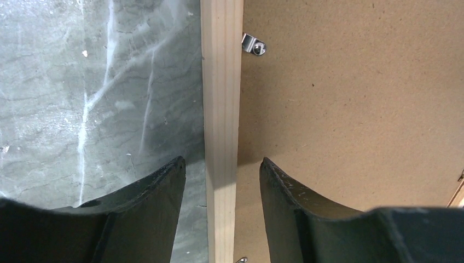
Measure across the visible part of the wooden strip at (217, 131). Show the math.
Real size: about 1.9 cm
Endpoints: (204, 131), (237, 131)
Apparent size = 237 - 204 = 33 px
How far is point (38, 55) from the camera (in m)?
0.10
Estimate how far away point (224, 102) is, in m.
0.13
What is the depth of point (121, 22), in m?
0.11
